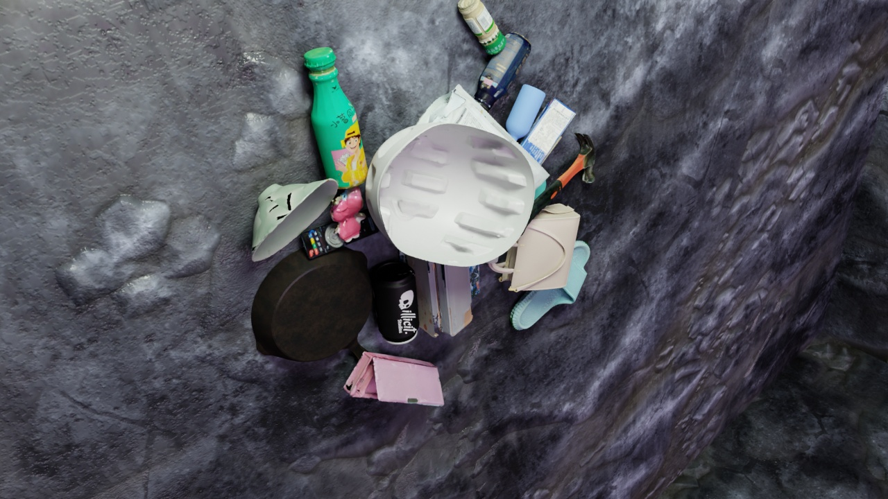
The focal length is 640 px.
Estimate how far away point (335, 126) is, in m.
0.929
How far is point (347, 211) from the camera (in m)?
1.024
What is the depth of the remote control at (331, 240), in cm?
108.0
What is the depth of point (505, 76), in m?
1.108
